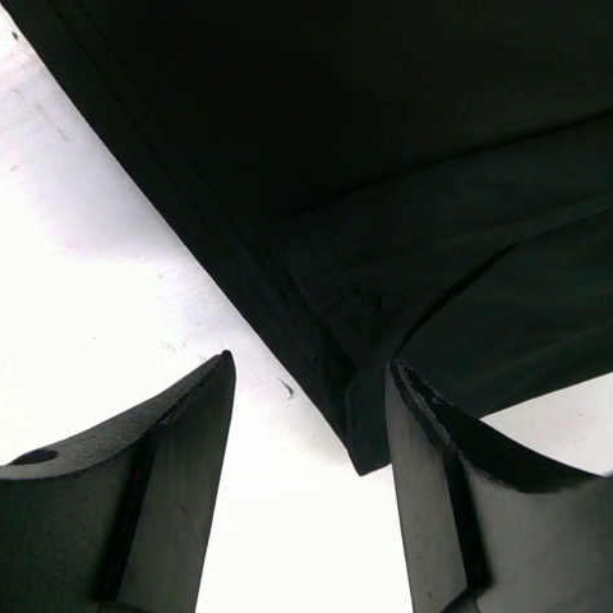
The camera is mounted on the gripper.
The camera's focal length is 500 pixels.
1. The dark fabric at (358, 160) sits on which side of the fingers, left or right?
Hmm, right.
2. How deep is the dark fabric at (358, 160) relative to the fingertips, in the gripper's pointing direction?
About 6.0 cm.
